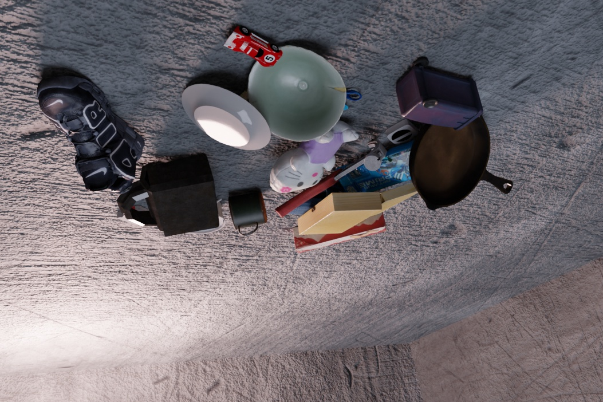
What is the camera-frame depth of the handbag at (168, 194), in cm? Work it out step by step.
Opposite edges: (117, 203), (219, 203)
True size parallel to the image plane ≈ 22.5 cm
Apparent size = 219 − 117 = 102 px
Focal length ≈ 530 px
Depth = focal length × true size / apparent size = 530 × 22.5 / 102 = 116.9 cm
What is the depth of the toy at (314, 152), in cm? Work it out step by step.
Opposite edges: (270, 186), (358, 134)
True size parallel to the image plane ≈ 22.0 cm
Apparent size = √((358 − 270)² + (186 − 134)²) = 102 px
Depth = focal length × true size / apparent size = 530 × 22.0 / 102 = 114.3 cm
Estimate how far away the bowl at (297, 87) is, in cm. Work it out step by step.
Opposite edges: (247, 91), (346, 92)
True size parallel to the image plane ≈ 17.7 cm
Apparent size = √((346 − 247)² + (92 − 91)²) = 99 px
Depth = focal length × true size / apparent size = 530 × 17.7 / 99 = 94.8 cm
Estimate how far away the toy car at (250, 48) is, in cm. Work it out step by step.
Opposite edges: (230, 34), (279, 59)
True size parallel to the image plane ≈ 8.8 cm
Apparent size = √((279 − 230)² + (59 − 34)²) = 55 px
Depth = focal length × true size / apparent size = 530 × 8.8 / 55 = 84.8 cm
